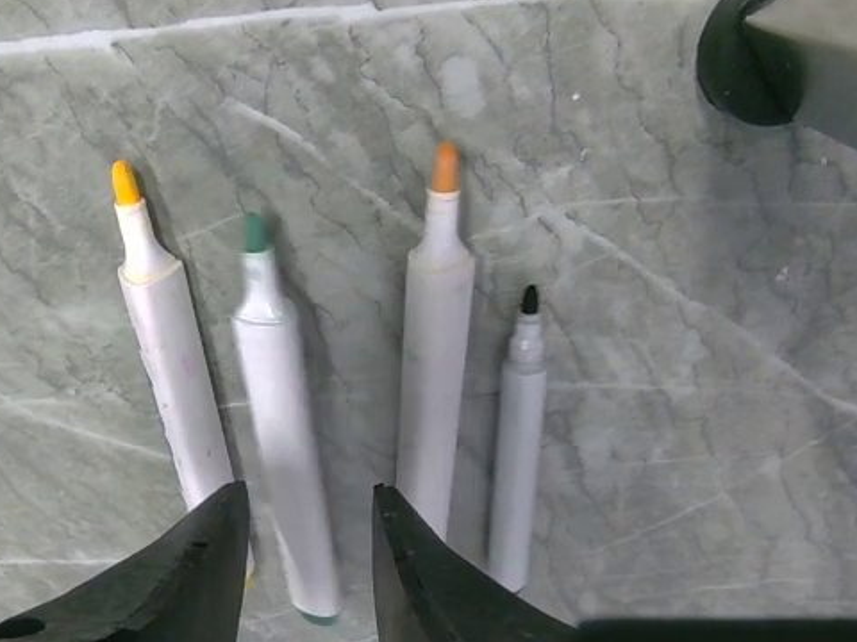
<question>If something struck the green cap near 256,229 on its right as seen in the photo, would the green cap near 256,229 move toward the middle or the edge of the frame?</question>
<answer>the edge</answer>
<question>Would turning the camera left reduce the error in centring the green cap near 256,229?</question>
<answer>yes</answer>
